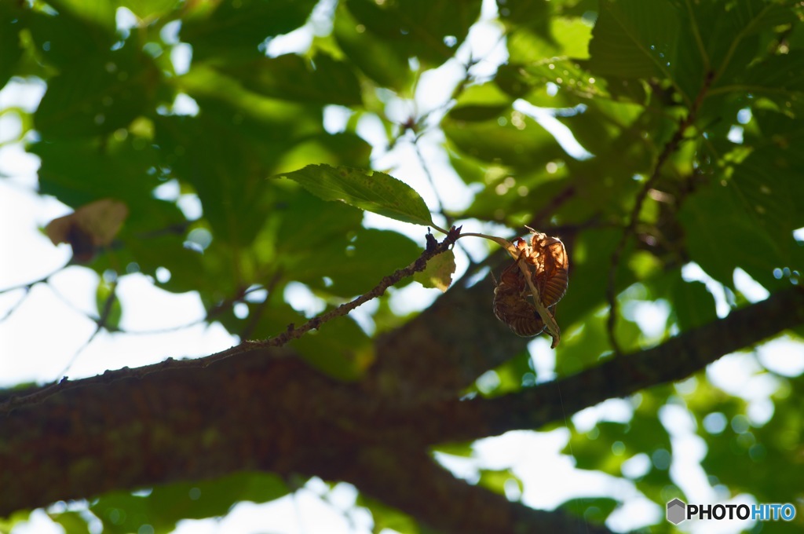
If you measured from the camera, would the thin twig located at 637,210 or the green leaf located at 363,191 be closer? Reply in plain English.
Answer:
The nearer one is the green leaf.
